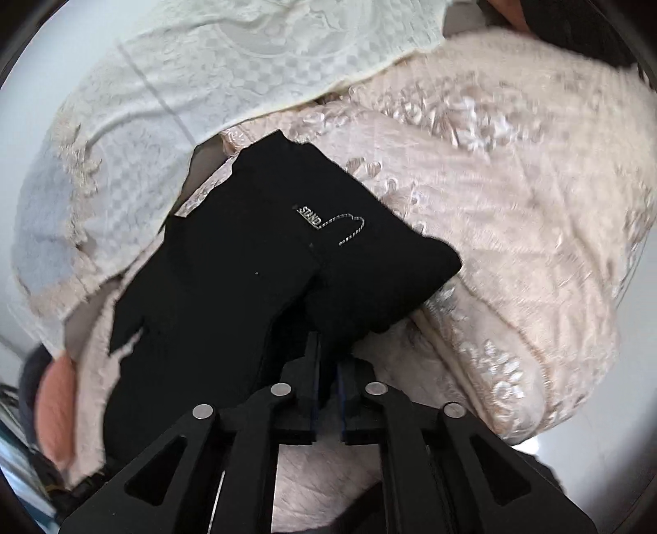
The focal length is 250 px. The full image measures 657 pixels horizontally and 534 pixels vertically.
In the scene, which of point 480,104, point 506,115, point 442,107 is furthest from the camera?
point 442,107

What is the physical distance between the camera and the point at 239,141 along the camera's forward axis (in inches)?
16.38

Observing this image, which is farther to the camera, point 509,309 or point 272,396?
point 509,309

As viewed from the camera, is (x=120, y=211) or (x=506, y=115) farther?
(x=120, y=211)

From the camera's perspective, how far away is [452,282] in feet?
0.41

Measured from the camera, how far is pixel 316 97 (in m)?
0.40

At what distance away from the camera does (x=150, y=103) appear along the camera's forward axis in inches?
13.76

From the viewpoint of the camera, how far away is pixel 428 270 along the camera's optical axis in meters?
0.12

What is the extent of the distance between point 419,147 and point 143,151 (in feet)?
1.82

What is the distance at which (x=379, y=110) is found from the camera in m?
0.31

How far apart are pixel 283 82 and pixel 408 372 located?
56.1 centimetres

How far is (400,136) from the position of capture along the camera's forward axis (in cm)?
21.7

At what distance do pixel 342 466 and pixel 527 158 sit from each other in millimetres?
275

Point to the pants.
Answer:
[230, 263]

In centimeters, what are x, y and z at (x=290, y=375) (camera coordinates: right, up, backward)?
(-1.3, -3.7, -8.9)

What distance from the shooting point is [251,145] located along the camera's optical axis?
32.8 cm

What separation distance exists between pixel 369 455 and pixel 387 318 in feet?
0.25

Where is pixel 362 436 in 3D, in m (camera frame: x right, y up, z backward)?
(0.011, -0.050, -0.067)
